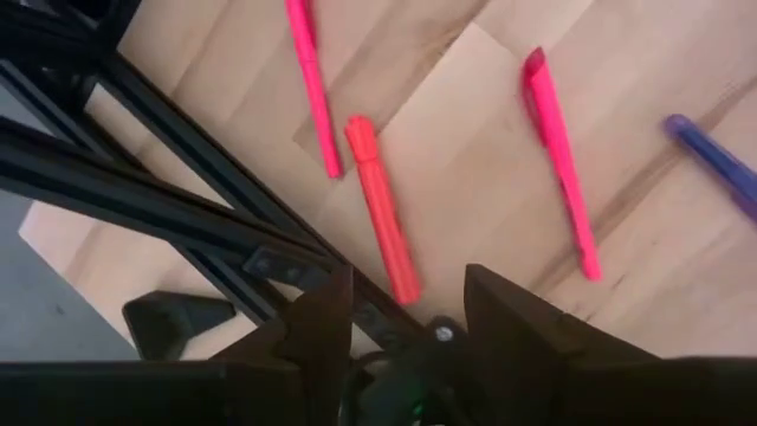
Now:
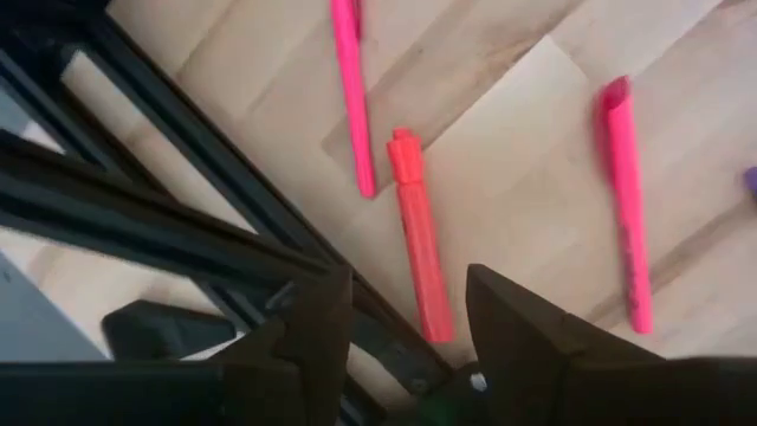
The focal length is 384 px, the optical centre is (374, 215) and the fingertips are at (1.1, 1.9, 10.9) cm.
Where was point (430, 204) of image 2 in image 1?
[388, 177]
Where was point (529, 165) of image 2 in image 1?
[470, 135]
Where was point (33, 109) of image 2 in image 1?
[62, 133]
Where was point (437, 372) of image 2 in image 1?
[407, 328]
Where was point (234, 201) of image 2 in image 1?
[221, 190]
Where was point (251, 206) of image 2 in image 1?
[234, 193]
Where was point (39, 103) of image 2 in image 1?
[67, 128]
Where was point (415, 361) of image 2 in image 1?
[385, 319]
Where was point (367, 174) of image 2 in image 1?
[331, 157]
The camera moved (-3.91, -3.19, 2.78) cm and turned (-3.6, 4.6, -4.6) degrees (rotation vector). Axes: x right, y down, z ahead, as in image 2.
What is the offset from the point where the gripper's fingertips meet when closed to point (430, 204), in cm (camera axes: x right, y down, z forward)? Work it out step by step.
Match in image 1: (388, 177)
Lens distortion: small
With the camera's turn undone = (388, 177) rotated by (3.6, -4.6, 4.6) degrees = (361, 152)
Disparity in x = 361 - 430 = -69 px
Pixels from centre = 361 - 374 = -13 px
Depth = (focal length * move right - pixels from centre * move ahead) / disparity = (384 * (-3.91) - (-13) * 2.78) / (-69) = (-1501.44 - (-36.14)) / (-69) = -1465.3 / (-69) = 21.2 cm
Right of the camera = (x - centre x) * depth / focal length = (430 - 374) * 21.2 / 384 = 3.1 cm
Down from the camera = (y - centre y) * depth / focal length = (204 - 215) * 21.2 / 384 = -0.6 cm
From the fingertips = (right, down, depth) - fingertips = (3.1, -0.6, 21.2) - (1.1, 1.9, 10.9) = (2.0, -2.5, 10.3) cm
Between the fingers? no
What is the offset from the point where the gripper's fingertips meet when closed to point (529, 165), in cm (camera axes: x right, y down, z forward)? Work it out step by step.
Match in image 1: (470, 135)
Lens distortion: small
With the camera's turn undone = (470, 135) rotated by (3.6, -4.6, 4.6) degrees = (446, 118)
Disparity in x = 446 - 529 = -83 px
Pixels from centre = 446 - 374 = 72 px
Depth = (focal length * move right - pixels from centre * move ahead) / disparity = (384 * (-3.91) - 72 * 2.78) / (-83) = (-1501.44 - 200.16) / (-83) = -1701.6 / (-83) = 20.5 cm
Right of the camera = (x - centre x) * depth / focal length = (529 - 374) * 20.5 / 384 = 8.3 cm
Down from the camera = (y - centre y) * depth / focal length = (165 - 215) * 20.5 / 384 = -2.7 cm
From the fingertips = (right, down, depth) - fingertips = (8.3, -2.7, 20.5) - (1.1, 1.9, 10.9) = (7.2, -4.6, 9.6) cm
Between the fingers? no
